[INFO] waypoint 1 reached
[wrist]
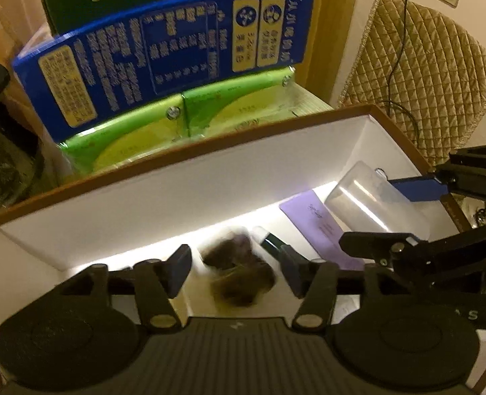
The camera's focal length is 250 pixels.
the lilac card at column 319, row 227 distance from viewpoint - 0.244 m
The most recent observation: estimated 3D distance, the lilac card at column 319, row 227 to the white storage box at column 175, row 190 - 0.146 m
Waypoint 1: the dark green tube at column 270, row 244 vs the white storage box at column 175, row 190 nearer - the white storage box
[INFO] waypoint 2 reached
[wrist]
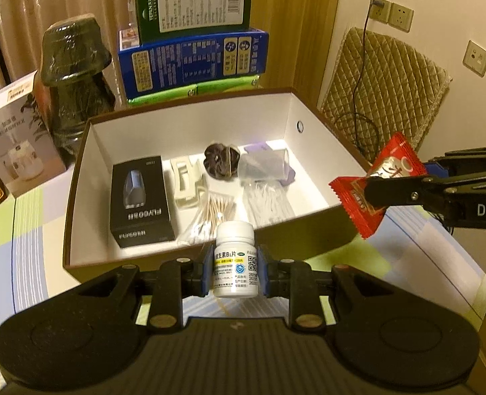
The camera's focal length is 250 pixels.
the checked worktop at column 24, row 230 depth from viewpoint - 0.301 m
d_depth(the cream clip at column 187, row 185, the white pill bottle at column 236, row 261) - 0.224 m
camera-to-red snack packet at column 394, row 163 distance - 0.156 m
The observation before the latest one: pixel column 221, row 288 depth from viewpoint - 0.217 m
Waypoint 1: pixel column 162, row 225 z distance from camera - 0.214 m
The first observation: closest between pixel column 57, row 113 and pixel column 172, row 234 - pixel column 57, row 113
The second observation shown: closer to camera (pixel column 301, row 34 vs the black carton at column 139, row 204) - the black carton at column 139, row 204
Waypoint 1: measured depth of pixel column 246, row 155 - 0.181 m
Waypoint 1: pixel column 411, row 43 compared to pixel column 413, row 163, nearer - pixel column 413, row 163
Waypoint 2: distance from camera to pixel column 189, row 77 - 0.412 m
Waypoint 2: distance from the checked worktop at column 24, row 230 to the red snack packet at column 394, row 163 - 0.509 m
